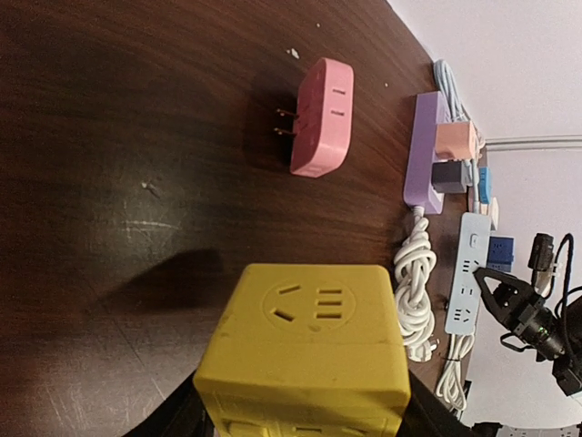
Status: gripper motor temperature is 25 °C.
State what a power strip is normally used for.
A power strip is used to supply electricity to several devices from one wall outlet.
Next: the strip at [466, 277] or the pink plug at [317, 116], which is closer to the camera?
pink plug
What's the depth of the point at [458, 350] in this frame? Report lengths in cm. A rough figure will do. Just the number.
50
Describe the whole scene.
A gripper at the bottom of the view is holding a yellow cube-shaped plug adapter over a dark brown wooden surface. A pink plug adapter lies on the surface, and purple and white power strips with bundled white cords are along the right side. A black robotic gripper reaches in from the right edge, in front of a pale background.
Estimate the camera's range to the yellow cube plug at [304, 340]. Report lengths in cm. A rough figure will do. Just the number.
8
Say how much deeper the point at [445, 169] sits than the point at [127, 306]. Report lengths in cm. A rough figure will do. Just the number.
17
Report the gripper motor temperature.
The gripper motor temperature is 25 °C.
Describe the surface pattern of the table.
The table has a dark brown wood grain with some light scuffs and scratches.
